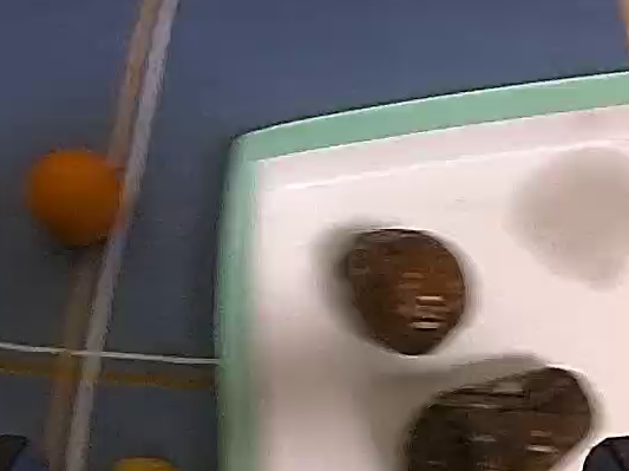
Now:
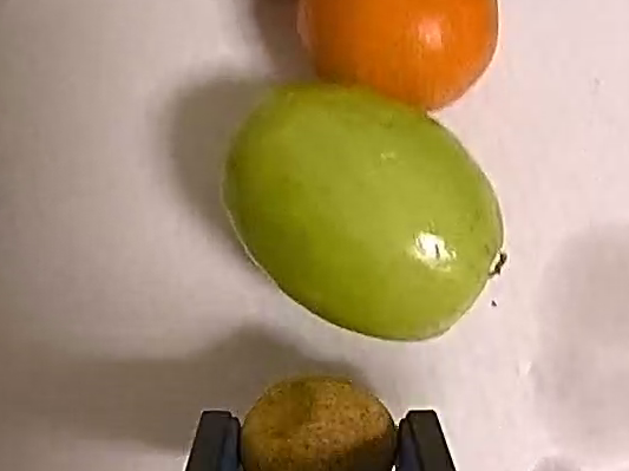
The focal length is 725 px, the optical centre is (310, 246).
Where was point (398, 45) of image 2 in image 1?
out of view
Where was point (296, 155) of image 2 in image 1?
out of view
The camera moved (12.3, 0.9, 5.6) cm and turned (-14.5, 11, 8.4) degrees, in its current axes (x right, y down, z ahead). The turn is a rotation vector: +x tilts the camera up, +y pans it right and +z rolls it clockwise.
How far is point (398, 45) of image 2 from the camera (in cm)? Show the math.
In image 1: out of view, so can't triangulate
Estimated depth ≈ 12.5 cm
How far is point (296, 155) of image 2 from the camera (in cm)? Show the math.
In image 1: out of view, so can't triangulate
Estimated depth ≈ 11.5 cm
